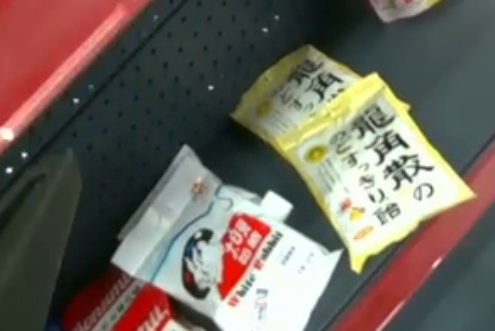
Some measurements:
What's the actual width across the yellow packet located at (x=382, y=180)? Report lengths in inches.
4.9
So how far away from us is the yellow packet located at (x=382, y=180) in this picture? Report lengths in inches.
21.9
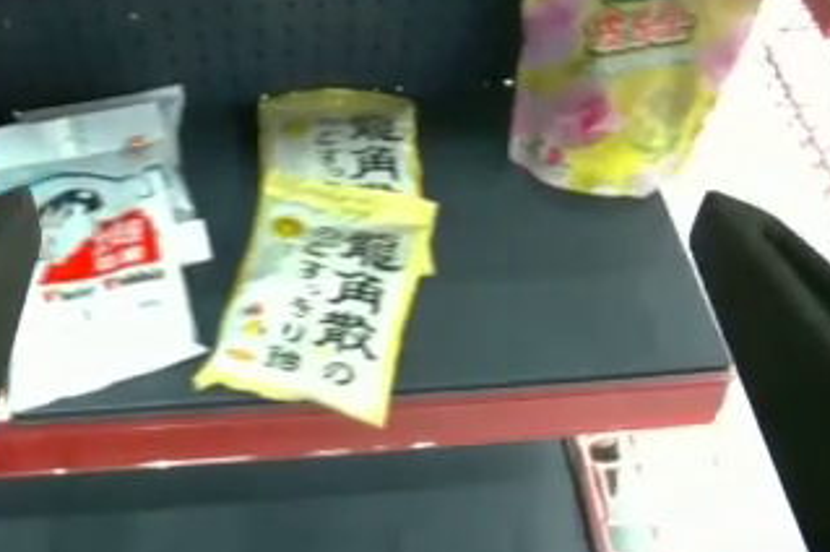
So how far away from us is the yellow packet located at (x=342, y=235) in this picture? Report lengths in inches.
25.7
